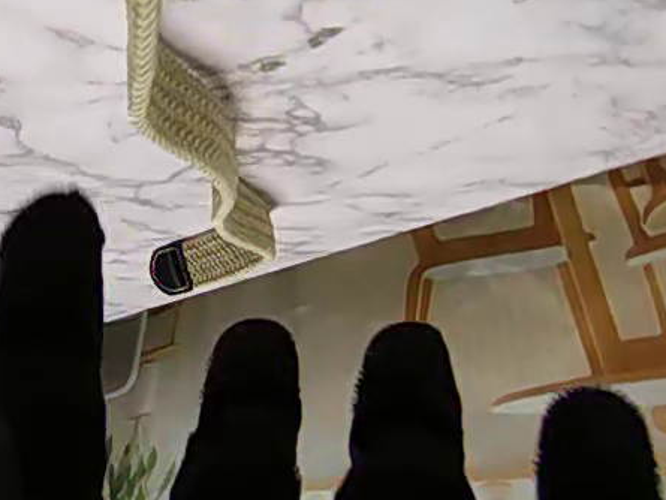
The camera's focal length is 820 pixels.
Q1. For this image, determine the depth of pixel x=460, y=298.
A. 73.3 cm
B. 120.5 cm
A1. A

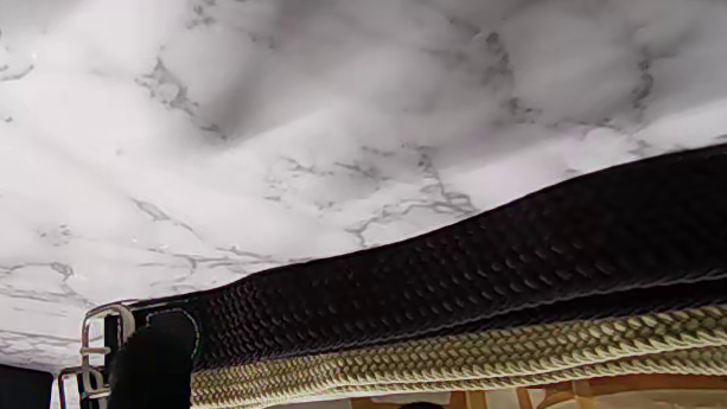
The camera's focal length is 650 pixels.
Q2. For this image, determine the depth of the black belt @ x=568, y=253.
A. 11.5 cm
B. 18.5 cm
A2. B

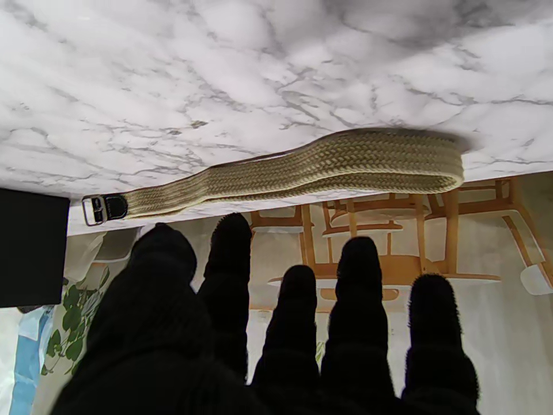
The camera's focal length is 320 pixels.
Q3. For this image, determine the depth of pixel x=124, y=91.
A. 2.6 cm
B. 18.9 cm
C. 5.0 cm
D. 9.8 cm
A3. B

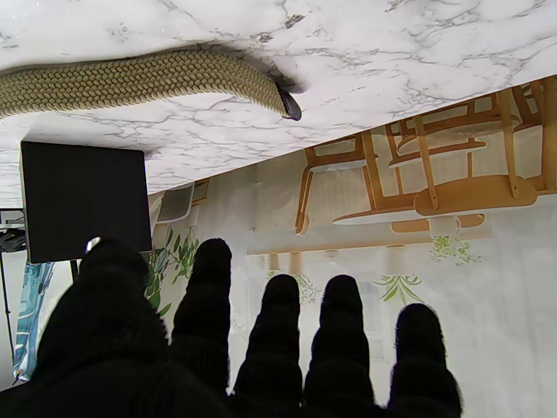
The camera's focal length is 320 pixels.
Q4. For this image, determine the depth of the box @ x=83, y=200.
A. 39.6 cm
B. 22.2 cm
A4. A

